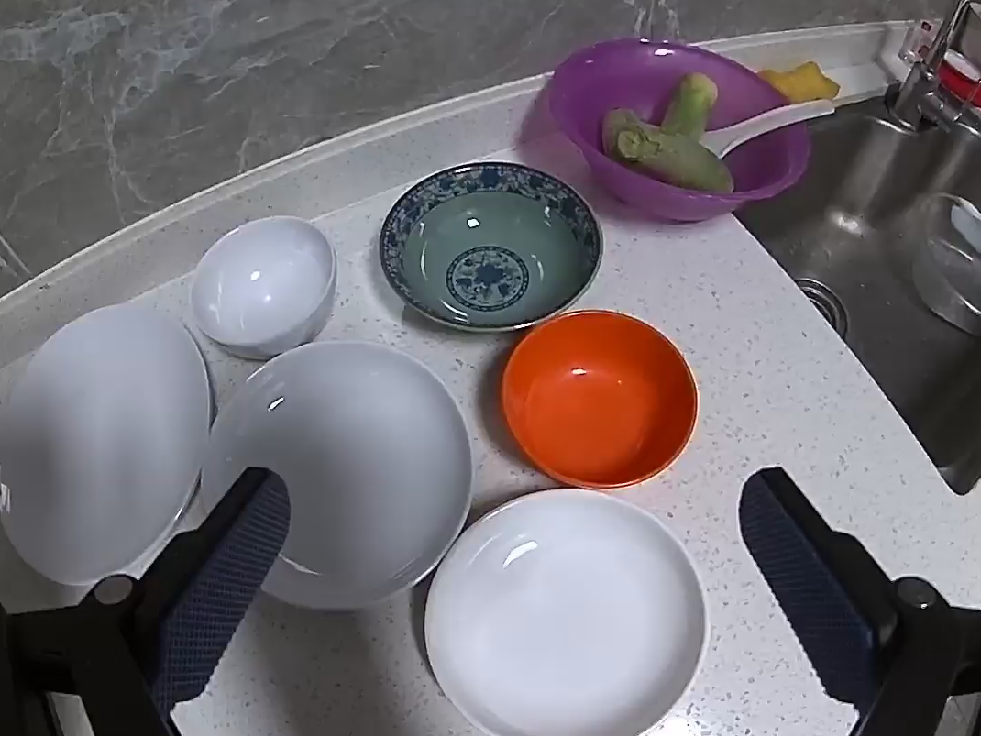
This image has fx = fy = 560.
Query: Is the small white bowl at pixel (264,283) neither right of the centre nor in the exact middle of the photo?
Result: yes
Query: Does the small white bowl at pixel (264,283) come after or before the image centre in a right-to-left scan?
Result: after
